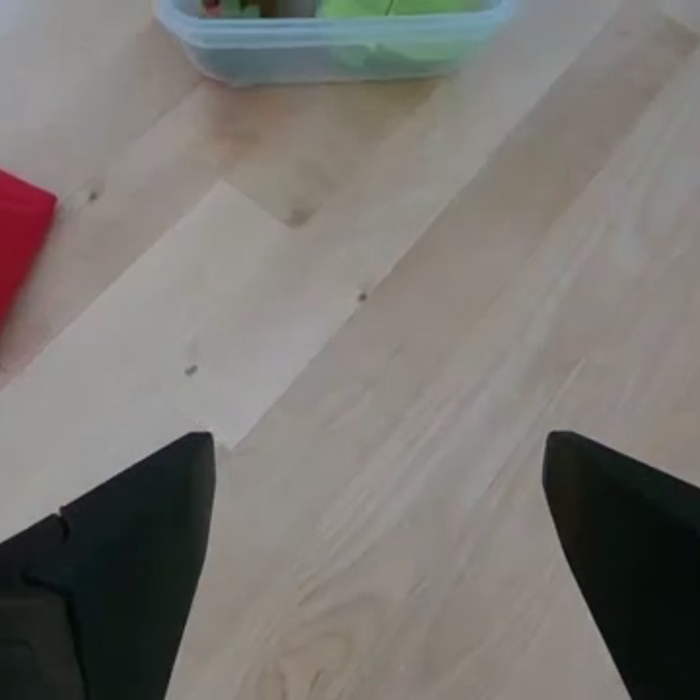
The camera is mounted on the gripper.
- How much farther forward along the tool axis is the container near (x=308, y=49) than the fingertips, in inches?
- Roughly 9.1 in ahead of the tips.
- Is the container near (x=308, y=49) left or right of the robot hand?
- Should be left.
